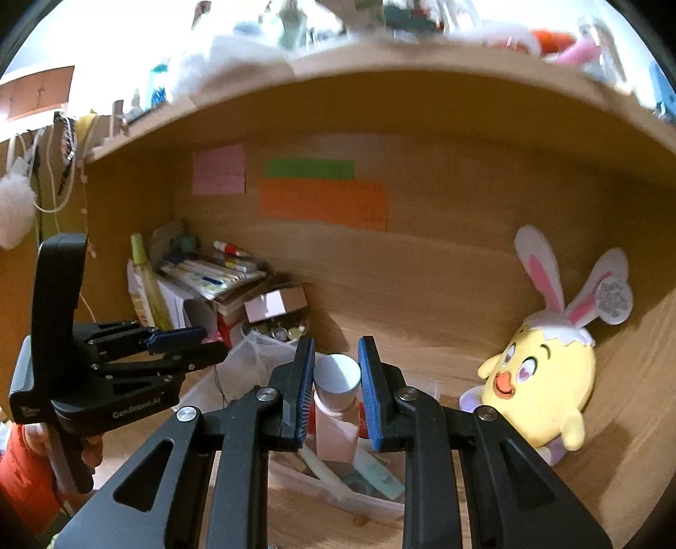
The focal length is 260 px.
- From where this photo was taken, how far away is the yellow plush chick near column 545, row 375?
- approx. 7.0 inches
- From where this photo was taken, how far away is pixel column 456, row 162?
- approx. 10.3 inches
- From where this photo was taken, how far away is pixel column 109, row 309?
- approx. 14.8 inches
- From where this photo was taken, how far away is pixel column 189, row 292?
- approx. 13.2 inches
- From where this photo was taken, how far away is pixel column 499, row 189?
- approx. 9.8 inches
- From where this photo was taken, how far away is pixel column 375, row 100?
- approx. 5.7 inches
